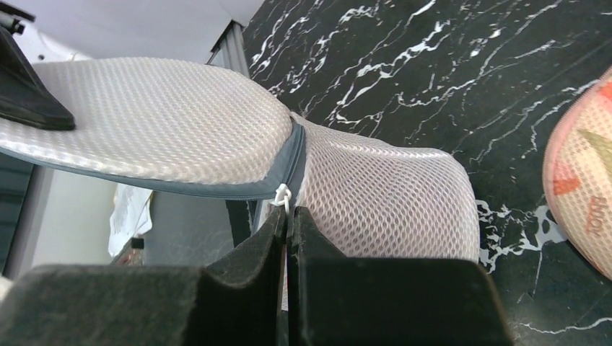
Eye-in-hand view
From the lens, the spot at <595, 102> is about 181mm away.
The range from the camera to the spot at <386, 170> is 182mm.
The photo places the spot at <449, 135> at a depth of 292mm.
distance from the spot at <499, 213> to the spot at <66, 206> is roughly 2498mm
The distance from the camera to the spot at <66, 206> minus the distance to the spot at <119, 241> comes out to 1164mm.
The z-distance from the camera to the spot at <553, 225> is 222mm.
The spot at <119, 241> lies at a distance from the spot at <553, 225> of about 971mm.
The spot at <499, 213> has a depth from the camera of 248mm.
